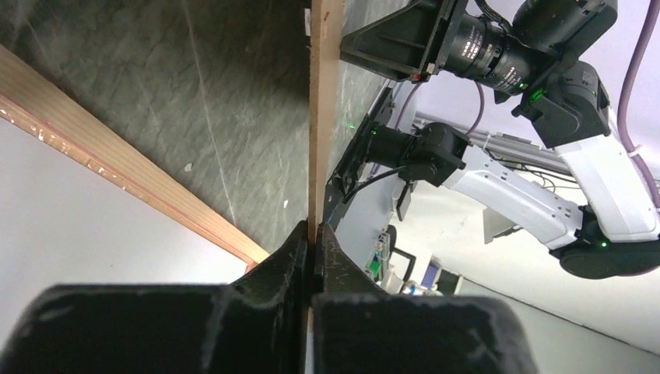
The surface at (65, 259) is at a depth of 17.8 cm.
The camera sees the surface at (211, 262) at a depth of 29.3 cm.
Weighing the surface at (222, 114) against the surface at (496, 95) for camera distance, the nearer is the surface at (222, 114).
The direct distance between the surface at (222, 114) and the surface at (211, 262) works out to 13.0 cm.
